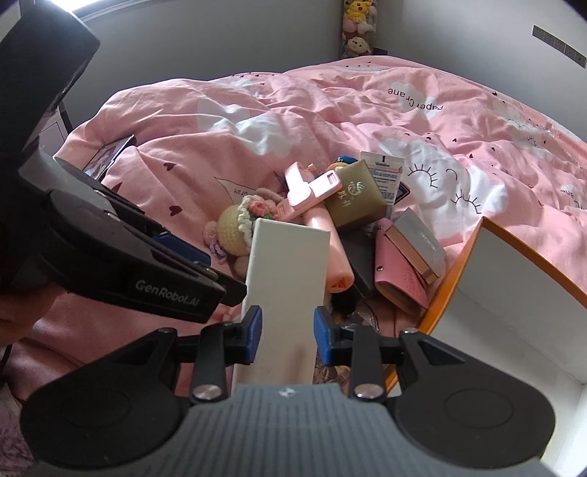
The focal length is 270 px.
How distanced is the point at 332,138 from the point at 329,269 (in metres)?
0.27

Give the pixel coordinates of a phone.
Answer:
[110,158]

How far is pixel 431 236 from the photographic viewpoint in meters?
0.33

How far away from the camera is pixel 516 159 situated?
454 millimetres

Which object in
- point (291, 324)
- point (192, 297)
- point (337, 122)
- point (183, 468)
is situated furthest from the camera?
point (337, 122)

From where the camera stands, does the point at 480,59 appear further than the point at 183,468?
Yes

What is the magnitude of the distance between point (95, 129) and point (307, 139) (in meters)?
0.30

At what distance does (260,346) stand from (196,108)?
0.32m

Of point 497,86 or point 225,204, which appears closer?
point 225,204

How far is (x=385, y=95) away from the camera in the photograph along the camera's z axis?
62.3cm

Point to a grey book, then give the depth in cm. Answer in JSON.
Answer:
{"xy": [422, 239], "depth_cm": 30.2}

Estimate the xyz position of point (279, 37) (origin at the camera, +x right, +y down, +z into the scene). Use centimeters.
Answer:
(-5.8, -134.1, 138.5)

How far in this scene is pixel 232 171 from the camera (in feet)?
0.97

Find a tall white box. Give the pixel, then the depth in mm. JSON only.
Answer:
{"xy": [286, 264], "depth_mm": 204}

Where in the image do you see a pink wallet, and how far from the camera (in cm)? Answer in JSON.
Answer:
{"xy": [400, 279], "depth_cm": 25.7}

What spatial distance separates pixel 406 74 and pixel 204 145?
683mm

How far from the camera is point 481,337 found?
0.25 meters

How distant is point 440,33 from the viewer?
4.233 feet

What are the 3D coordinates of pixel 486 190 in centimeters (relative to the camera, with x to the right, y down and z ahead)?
(31.2, -8.8, 34.6)

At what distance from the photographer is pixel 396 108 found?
60.5 cm

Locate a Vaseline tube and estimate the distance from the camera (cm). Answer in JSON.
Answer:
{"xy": [383, 173], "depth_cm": 31.6}

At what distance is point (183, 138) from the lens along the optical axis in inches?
10.71
